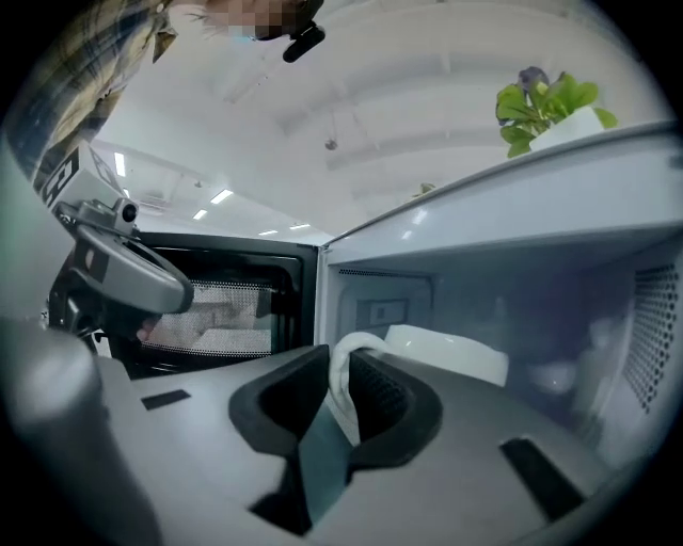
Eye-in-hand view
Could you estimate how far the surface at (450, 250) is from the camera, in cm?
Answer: 7.7 cm.
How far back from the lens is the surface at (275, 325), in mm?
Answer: 221 mm.
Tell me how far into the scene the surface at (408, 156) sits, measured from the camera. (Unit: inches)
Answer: 110.0 in.
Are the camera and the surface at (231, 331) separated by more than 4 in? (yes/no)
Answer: Yes.
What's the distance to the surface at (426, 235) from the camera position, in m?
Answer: 0.088 m.
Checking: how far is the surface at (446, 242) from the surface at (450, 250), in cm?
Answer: 0.5 cm.
